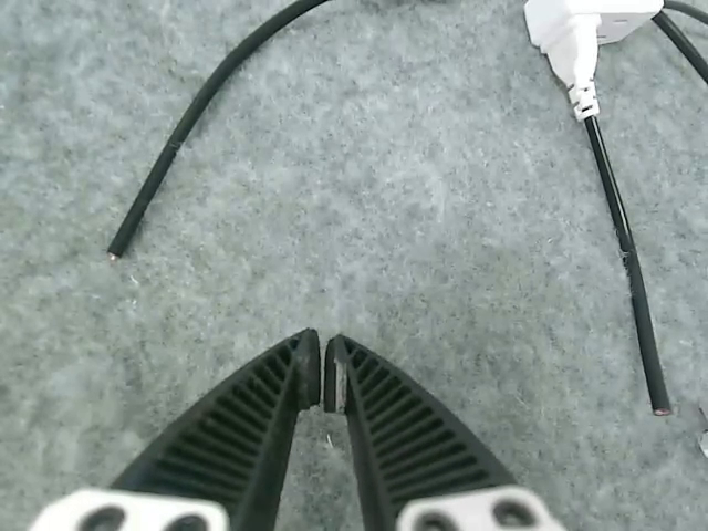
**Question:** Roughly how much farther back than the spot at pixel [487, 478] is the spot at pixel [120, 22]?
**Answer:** Just about 3.2 in.

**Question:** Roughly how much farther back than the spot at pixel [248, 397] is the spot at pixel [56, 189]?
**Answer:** Just about 1.7 in.

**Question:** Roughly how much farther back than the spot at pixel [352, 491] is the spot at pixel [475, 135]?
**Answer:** Just about 1.9 in.

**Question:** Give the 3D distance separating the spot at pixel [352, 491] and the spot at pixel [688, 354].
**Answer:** They're about 5.8 in apart.

